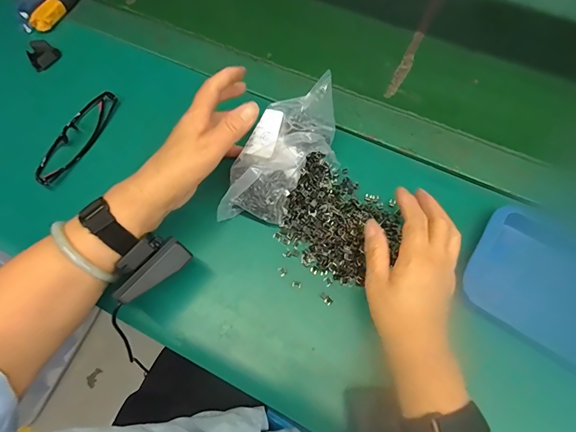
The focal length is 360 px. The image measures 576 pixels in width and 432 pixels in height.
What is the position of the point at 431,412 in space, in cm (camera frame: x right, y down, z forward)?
(10.5, 14.4, 26.2)

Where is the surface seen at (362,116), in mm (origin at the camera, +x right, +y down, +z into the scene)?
(91, -122, 437)

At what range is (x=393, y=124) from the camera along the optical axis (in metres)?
0.433

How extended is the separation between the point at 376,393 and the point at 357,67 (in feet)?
1.296

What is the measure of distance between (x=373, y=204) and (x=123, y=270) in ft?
0.845

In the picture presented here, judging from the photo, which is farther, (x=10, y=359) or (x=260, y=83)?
(x=260, y=83)

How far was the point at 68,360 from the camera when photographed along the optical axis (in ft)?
3.373

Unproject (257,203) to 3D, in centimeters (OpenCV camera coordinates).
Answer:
(-3.1, -1.3, 36.4)

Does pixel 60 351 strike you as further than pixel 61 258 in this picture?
Yes

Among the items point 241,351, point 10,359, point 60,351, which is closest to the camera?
point 10,359

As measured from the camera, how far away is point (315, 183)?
39.9cm

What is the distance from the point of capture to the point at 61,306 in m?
0.290

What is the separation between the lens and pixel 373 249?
0.313 metres

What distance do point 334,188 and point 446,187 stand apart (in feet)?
0.422

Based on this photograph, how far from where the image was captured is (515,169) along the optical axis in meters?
0.410

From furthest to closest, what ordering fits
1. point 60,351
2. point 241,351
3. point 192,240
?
1. point 60,351
2. point 192,240
3. point 241,351

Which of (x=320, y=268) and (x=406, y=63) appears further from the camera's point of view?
(x=406, y=63)

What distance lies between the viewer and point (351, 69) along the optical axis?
48.3 centimetres

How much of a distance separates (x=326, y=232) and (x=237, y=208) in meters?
0.100

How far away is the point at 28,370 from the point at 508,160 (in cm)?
51.8

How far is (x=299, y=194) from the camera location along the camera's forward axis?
38.7 centimetres

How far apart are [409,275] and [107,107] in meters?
0.414

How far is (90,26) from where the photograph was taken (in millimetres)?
554
